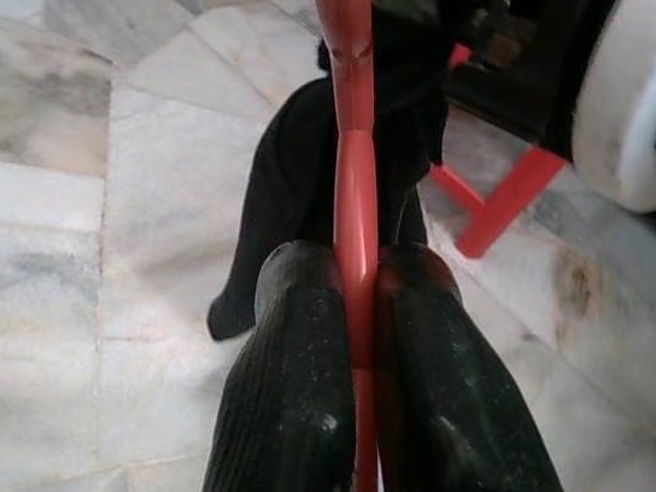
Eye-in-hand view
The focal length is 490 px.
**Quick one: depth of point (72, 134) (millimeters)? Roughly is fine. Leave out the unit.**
846

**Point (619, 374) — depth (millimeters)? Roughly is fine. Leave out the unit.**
993

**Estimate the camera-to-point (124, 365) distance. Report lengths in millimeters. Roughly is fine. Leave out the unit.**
723

